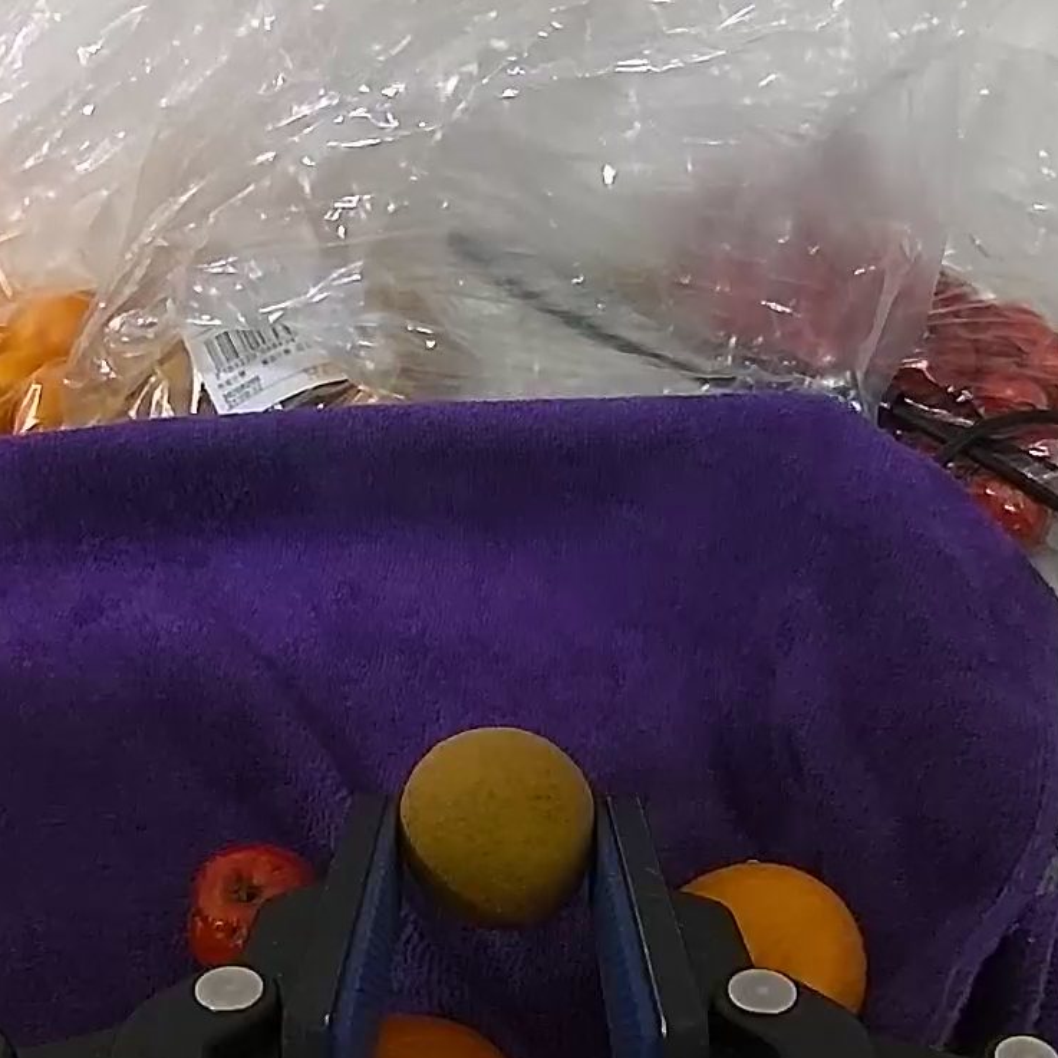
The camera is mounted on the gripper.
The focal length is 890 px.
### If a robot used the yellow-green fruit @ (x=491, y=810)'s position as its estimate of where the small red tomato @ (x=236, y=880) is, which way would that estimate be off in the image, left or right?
Right.

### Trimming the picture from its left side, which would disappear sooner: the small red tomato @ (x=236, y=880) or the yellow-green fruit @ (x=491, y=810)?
The small red tomato.

